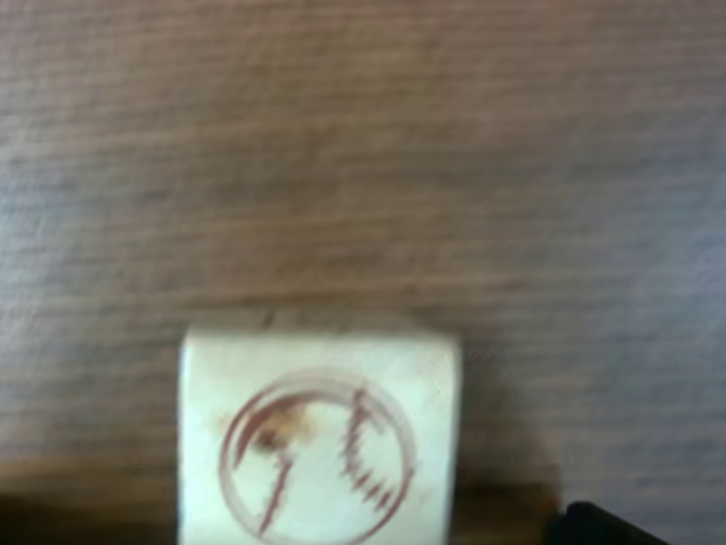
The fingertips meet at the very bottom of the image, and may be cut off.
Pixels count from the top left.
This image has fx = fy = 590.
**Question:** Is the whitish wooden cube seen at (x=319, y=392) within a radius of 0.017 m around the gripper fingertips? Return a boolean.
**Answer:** false

